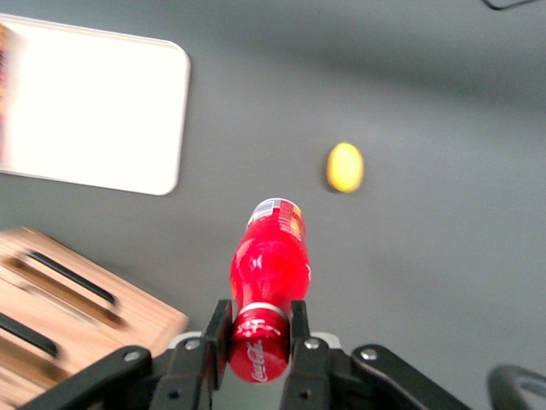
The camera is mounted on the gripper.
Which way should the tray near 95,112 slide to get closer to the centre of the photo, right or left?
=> Right
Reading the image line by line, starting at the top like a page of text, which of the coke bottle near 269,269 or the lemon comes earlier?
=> The lemon
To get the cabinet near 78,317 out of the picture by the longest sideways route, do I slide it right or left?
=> Right
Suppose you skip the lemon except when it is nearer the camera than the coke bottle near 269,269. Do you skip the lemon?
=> Yes
